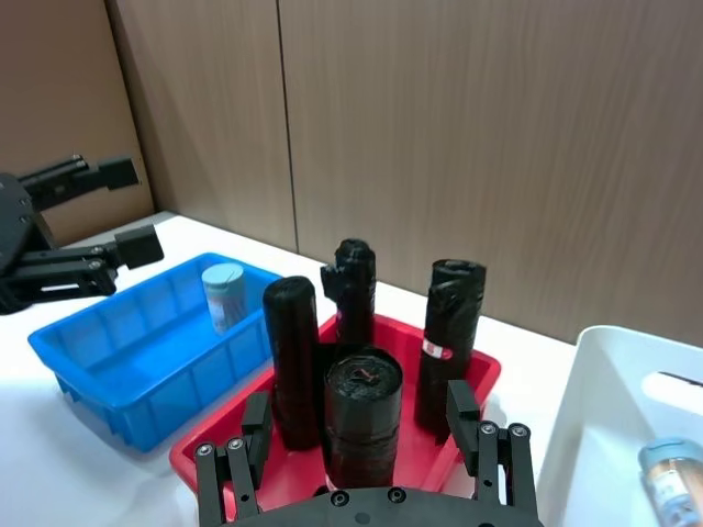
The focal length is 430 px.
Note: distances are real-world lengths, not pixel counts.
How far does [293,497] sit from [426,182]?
388mm

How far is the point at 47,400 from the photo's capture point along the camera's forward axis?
1.492ft

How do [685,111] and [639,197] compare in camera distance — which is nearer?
[685,111]

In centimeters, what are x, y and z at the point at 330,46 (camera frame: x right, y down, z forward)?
(-2.5, -28.1, 55.6)

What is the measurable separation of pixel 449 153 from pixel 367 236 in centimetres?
18.4

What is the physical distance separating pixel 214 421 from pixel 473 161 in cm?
39.1

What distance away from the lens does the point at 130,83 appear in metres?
0.815

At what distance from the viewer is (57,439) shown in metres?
0.411

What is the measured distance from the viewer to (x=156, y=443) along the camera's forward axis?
401 millimetres

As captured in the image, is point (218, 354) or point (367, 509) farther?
point (218, 354)

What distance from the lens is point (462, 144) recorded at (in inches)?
20.00

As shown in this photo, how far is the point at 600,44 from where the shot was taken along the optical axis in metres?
0.395

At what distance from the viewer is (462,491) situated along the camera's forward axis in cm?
36.5

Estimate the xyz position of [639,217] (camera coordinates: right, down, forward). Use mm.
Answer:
(294, -47, 434)

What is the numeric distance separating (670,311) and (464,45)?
0.358m

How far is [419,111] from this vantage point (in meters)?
0.523

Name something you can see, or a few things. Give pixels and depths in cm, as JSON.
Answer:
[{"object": "blue box", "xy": [111, 356], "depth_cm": 50.5}]

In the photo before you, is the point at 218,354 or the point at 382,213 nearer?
the point at 218,354
